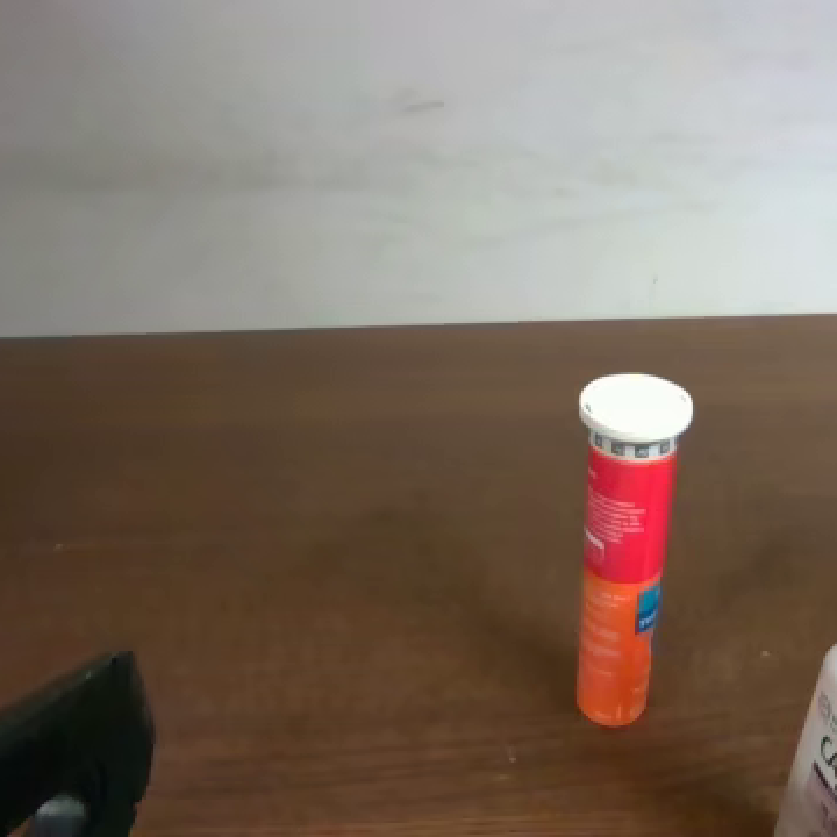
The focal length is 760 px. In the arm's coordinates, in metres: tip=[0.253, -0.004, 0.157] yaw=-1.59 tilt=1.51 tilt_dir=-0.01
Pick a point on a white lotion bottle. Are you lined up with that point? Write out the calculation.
White lotion bottle: pixel (835, 800)
Going straight down, the gripper lands: below the picture
Error right in the picture: about 0.086 m
Error up in the picture: about 0.062 m
Picture right, in the arm's axes = (cos(yaw), sin(yaw)) = (cos(-1.59), sin(-1.59)) = (-0.019, -1.000)
Picture up, in the arm's axes = (-sin(yaw), cos(yaw)) = (1.000, -0.019)
Move = error right * picture right + error up * picture up = 0.086 * (-0.019, -1.000) + 0.062 * (1.000, -0.019) = (0.060, -0.087) m
Target = tip + move = (0.253, -0.004) + (0.060, -0.087) = (0.313, -0.091) m
Distance to move = sqrt(0.060^2 + (-0.087)^2) = 0.106 m
Lined up (within 0.02 m)? 0.106 >= 0.02, so no
